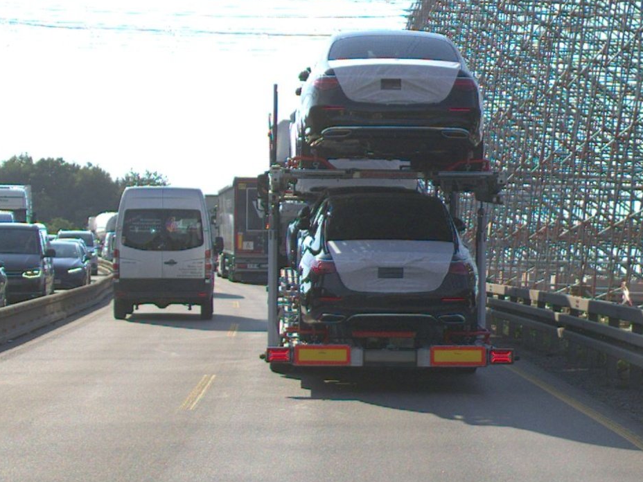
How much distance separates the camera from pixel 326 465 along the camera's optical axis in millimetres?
16361

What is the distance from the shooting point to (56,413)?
2087cm

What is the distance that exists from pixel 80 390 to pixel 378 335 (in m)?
3.33

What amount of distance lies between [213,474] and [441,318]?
8.30 meters

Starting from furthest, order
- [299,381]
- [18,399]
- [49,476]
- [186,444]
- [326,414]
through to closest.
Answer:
[299,381]
[18,399]
[326,414]
[186,444]
[49,476]

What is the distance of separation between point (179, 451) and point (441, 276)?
682 cm

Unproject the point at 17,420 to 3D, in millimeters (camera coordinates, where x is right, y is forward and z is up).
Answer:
(-2517, 19807, -1484)

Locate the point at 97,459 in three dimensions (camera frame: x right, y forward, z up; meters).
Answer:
(-1.56, 16.56, -1.51)

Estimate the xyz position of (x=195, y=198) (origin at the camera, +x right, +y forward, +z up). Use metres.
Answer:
(-2.45, 46.08, 0.82)

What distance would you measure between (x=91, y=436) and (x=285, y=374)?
910cm

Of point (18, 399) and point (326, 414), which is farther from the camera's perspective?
point (18, 399)

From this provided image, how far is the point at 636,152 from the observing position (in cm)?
5859

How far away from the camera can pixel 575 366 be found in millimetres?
29598

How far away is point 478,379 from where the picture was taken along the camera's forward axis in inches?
1066

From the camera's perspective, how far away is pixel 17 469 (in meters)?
15.8

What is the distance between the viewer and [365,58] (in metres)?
24.1

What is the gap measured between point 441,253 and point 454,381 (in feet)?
9.95

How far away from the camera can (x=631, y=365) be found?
89.9ft

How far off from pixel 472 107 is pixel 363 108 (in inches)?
43.1

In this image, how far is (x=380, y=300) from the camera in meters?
25.4

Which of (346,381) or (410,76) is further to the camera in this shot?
(346,381)

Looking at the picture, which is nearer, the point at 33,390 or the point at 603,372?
the point at 33,390

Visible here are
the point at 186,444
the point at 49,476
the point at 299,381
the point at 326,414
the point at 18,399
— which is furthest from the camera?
the point at 299,381
